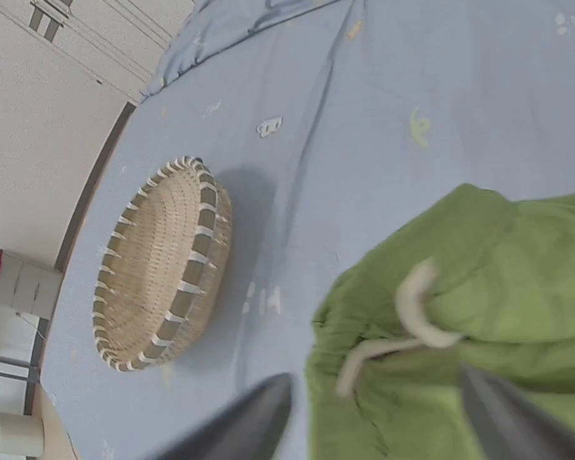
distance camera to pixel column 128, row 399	45 cm
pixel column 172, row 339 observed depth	30 cm
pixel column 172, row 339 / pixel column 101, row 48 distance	196 cm
